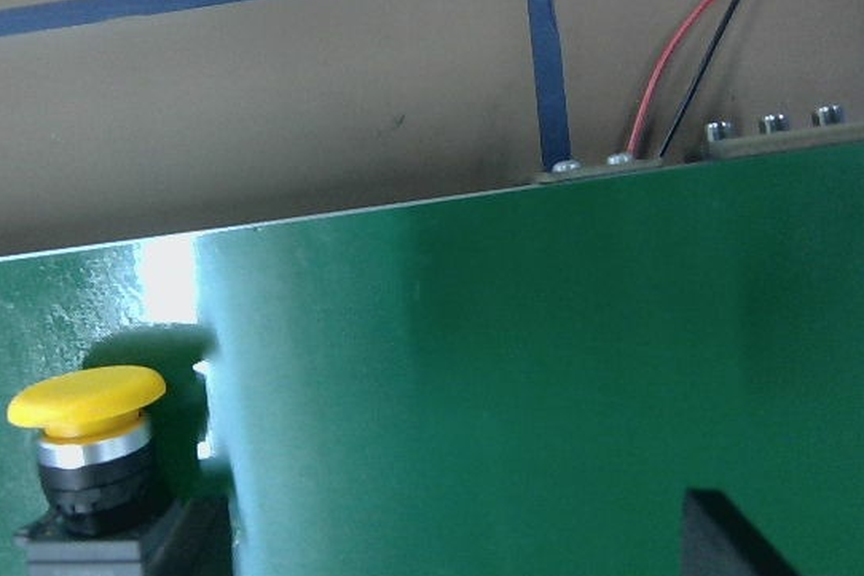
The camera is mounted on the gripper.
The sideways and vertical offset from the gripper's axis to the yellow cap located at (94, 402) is 10 cm left and 1 cm up.
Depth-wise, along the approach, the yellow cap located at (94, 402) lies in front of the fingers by 5 cm.
